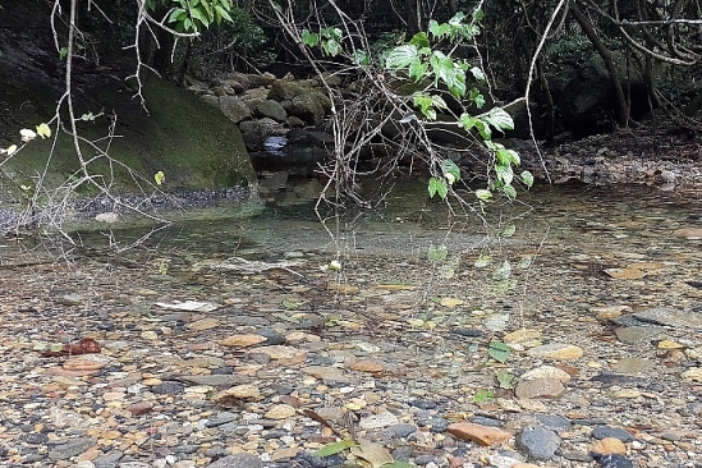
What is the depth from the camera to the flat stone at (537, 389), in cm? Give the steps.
Opposite edges: (514, 388), (565, 387)
Real span parallel to the image plane ≈ 12.0 cm
Span in the image = sqrt((565 - 514)^2 + (388 - 387)^2) = 51 px
Focal length ≈ 730 px
Distance = focal length * real span / span in the image = 730 * 12.0 / 51 = 171.8 cm
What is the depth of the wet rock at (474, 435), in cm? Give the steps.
Opposite edges: (446, 428), (507, 440)
Real span parallel to the image plane ≈ 12.7 cm
Span in the image = sqrt((507 - 446)^2 + (440 - 428)^2) = 62 px
Distance = focal length * real span / span in the image = 730 * 12.7 / 62 = 149.5 cm
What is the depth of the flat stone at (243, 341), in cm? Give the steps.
Opposite edges: (220, 341), (266, 340)
Real span parallel to the image plane ≈ 12.8 cm
Span in the image = sqrt((266 - 220)^2 + (341 - 340)^2) = 46 px
Distance = focal length * real span / span in the image = 730 * 12.8 / 46 = 203.1 cm
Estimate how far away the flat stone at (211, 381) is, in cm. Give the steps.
Opposite edges: (181, 380), (252, 379)
Real span parallel to the image plane ≈ 16.9 cm
Span in the image = sqrt((252 - 181)^2 + (380 - 379)^2) = 71 px
Distance = focal length * real span / span in the image = 730 * 16.9 / 71 = 173.8 cm
